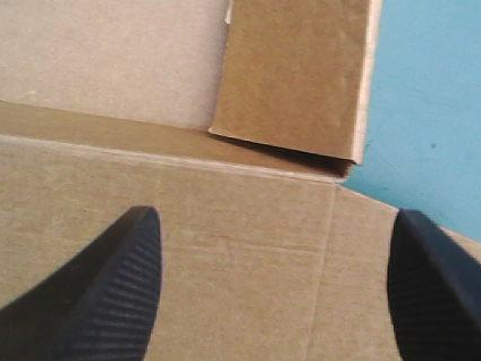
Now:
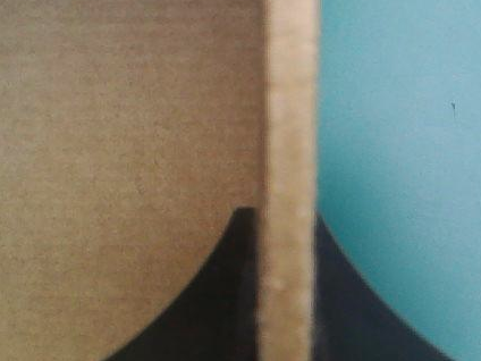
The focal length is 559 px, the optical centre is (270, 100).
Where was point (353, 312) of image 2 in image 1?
on the gripper
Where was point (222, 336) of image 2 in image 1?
on the gripper
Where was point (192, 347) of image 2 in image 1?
on the gripper
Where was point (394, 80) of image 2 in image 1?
out of view
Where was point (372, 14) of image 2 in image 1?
out of view
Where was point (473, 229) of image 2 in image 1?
out of view
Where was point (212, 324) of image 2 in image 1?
on the gripper
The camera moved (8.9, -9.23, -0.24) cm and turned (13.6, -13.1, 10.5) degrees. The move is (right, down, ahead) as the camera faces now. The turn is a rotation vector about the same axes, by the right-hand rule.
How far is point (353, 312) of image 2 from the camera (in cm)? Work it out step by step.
Match in image 1: it moves with the camera, so can't triangulate
Depth ≈ 8.0 cm
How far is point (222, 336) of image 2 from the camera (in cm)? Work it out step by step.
Match in image 1: it moves with the camera, so can't triangulate
Depth ≈ 7.2 cm
